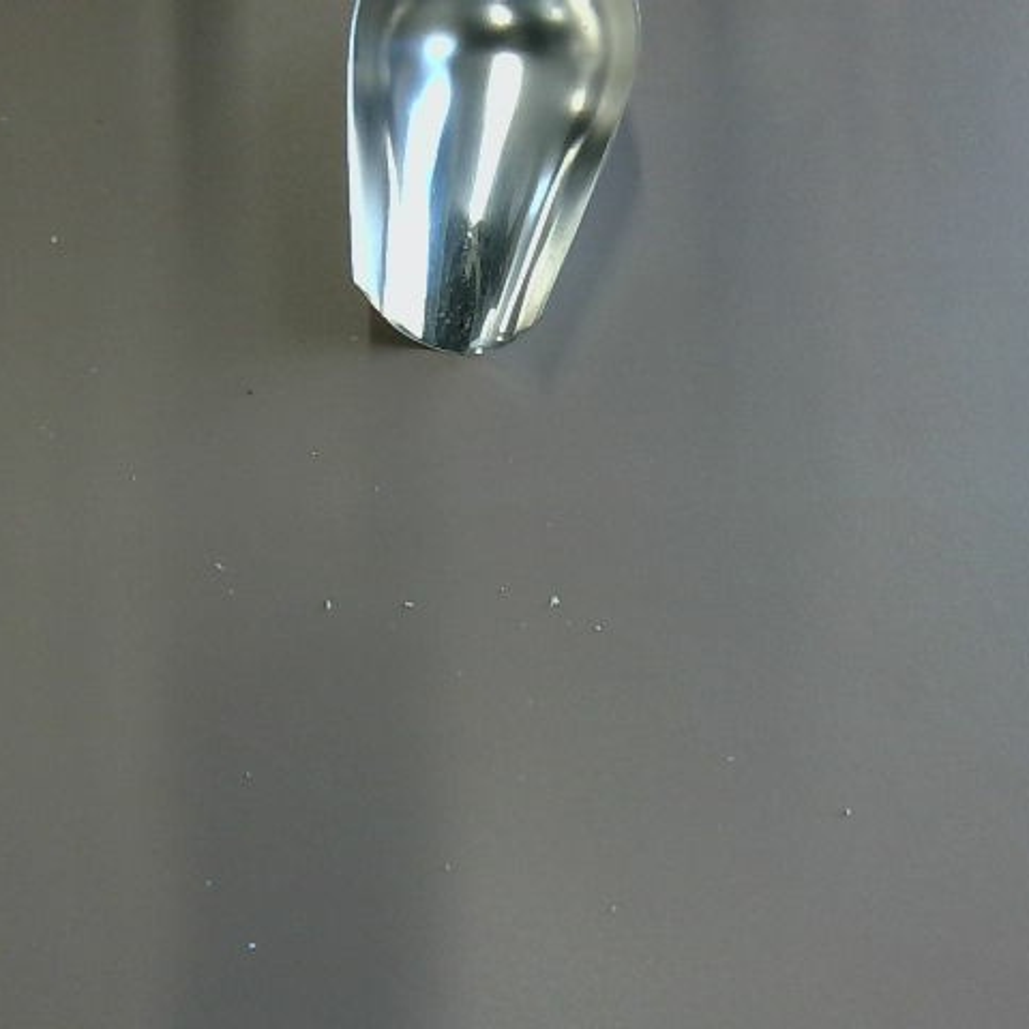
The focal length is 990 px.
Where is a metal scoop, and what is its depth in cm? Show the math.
Position in the image: (483, 101)
Edges: (350, 176), (597, 176)
Size in the image = 597 − 350 = 247 px
Actual size ≈ 8.3 cm
Distance from the camera = focal length × actual size ÷ size in the image = 990 × 8.3 ÷ 247 = 33.3 cm
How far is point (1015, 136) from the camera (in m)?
0.35
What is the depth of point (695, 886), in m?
0.33
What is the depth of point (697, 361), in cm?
35.0
